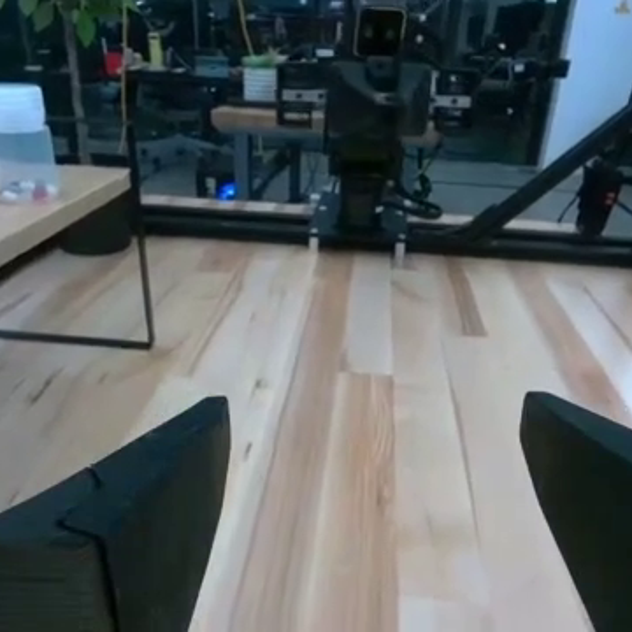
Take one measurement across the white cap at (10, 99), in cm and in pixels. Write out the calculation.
True span ≈ 2.5 cm
Edges: (10, 83), (10, 130)
Apparent span = 130 - 83 = 47 px
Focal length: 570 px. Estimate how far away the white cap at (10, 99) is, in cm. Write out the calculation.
Depth = focal length · true span / apparent span = 570 · 2.5 / 47 = 30.3 cm
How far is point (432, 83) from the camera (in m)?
0.511
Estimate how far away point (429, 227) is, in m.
0.726
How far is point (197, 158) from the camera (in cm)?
294.3
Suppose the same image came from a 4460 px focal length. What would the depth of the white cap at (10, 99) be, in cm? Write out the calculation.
Depth = focal length · true span / apparent span = 4460 · 2.5 / 47 = 237.2 cm
